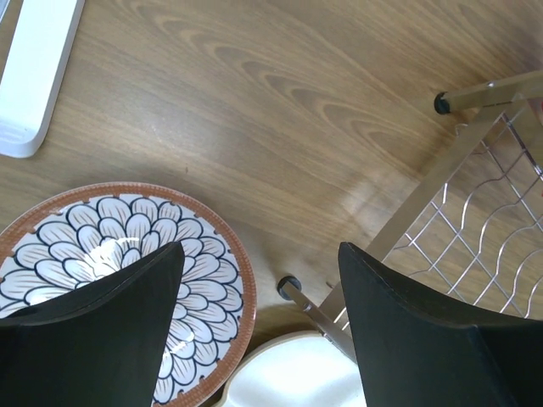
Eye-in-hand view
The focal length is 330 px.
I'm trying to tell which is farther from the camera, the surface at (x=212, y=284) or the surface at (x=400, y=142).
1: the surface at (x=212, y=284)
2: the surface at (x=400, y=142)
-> 2
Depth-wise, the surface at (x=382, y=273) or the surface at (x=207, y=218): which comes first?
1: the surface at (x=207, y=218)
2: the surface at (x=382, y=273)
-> 2
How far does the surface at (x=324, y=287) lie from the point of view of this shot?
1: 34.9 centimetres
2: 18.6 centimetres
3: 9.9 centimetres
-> 1
